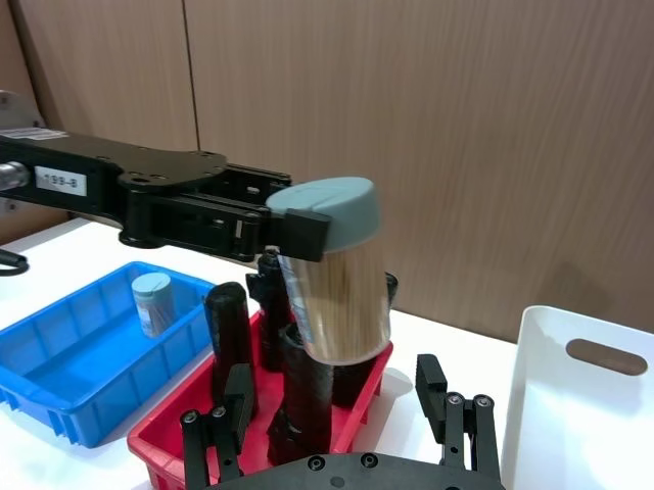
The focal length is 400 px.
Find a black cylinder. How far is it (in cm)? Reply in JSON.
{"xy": [226, 303], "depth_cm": 37.8}
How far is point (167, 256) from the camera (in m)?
0.786
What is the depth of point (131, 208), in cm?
14.7
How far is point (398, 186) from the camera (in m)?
0.573
